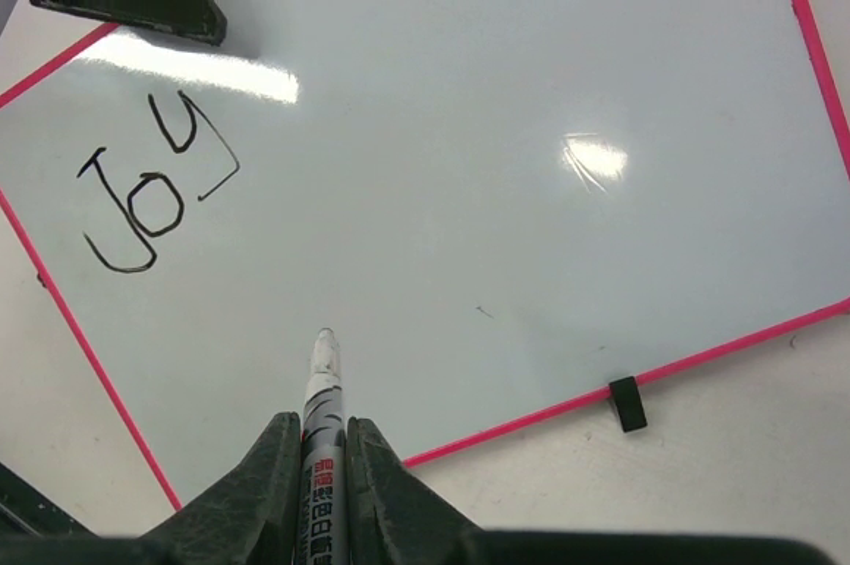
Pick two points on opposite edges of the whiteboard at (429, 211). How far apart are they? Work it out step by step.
Physical size ≈ 43.4 cm
Opposite edges: (46, 283), (847, 134)
Size in pixels = √((847 - 46)² + (283 - 134)²) = 815 px
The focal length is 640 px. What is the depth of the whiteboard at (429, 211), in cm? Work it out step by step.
Distance from the camera = focal length × physical size / size in pixels = 640 × 43.4 / 815 = 34.1 cm
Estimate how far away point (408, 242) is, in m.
0.345
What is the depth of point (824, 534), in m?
0.319
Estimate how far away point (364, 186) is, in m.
0.341
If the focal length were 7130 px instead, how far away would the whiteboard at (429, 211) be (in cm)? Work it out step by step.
Distance from the camera = focal length × physical size / size in pixels = 7130 × 43.4 / 815 = 379.7 cm
